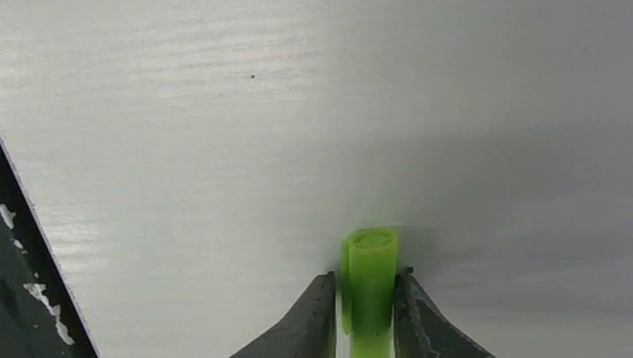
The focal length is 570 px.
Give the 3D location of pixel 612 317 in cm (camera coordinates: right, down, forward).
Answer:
(7.8, 3.6, 14.0)

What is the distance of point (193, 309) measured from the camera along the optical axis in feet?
0.530

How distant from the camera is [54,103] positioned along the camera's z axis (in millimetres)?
138

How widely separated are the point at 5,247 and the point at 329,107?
0.099 metres

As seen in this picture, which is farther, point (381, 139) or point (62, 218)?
point (62, 218)

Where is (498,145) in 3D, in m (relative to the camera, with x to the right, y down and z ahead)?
(0.040, -0.007, 0.124)

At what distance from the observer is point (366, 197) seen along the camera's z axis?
13.6 cm

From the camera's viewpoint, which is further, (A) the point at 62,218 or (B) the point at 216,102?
(A) the point at 62,218

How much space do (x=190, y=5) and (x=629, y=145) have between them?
97 millimetres

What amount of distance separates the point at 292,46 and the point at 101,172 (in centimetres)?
5.9

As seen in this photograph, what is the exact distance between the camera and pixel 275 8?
0.119 metres

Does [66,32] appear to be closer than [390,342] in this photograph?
Yes

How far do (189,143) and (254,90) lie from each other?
0.070 feet

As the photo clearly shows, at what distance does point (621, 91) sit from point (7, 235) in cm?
15.5

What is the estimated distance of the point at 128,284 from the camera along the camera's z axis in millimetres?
161

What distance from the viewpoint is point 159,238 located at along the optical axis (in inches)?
5.97

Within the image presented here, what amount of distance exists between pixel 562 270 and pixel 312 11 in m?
0.086

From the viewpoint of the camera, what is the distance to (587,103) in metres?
0.116

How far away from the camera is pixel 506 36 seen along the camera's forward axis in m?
0.113

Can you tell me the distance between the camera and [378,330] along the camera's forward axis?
5.73 inches

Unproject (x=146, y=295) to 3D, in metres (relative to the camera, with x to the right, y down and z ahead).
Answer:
(-0.047, 0.033, 0.162)
